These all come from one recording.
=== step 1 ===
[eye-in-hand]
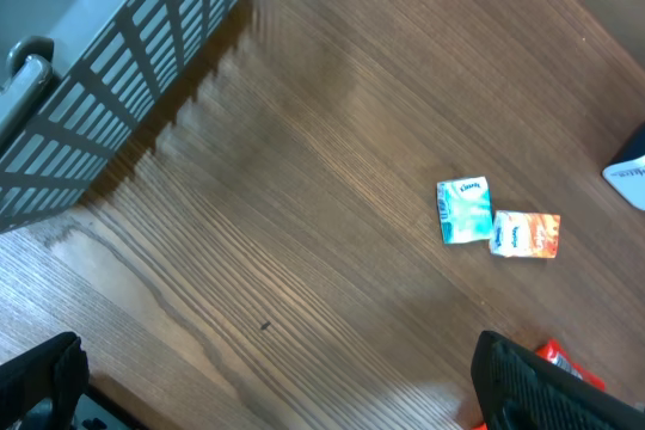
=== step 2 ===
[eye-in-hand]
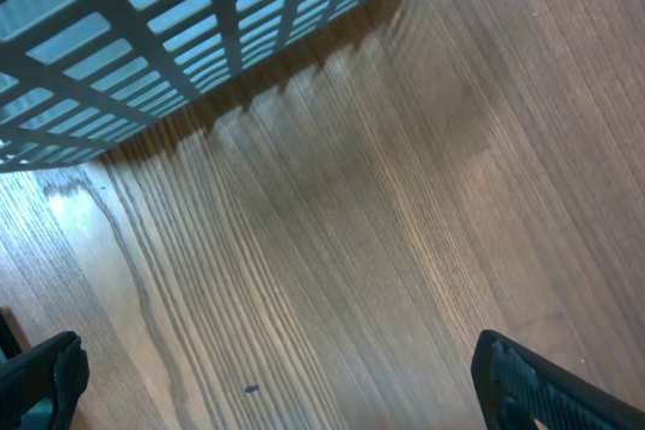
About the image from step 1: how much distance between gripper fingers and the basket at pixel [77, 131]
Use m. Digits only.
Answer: 0.224
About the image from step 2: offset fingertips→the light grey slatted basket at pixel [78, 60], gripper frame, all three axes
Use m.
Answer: 0.073 to the left, 0.062 up and 0.080 forward
